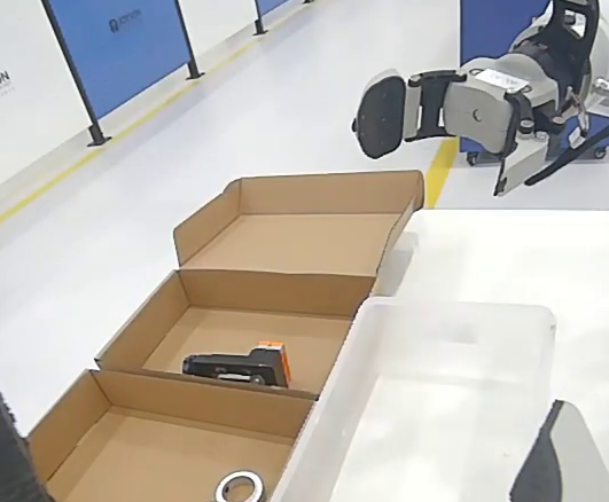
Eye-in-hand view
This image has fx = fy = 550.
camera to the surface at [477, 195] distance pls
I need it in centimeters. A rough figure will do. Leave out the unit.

239

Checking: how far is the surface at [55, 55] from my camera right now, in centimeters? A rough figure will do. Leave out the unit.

380

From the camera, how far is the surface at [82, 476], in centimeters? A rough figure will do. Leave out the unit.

59

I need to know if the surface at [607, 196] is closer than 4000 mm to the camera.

yep

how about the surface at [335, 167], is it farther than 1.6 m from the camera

yep

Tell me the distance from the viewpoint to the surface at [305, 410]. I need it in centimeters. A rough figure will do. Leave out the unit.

56

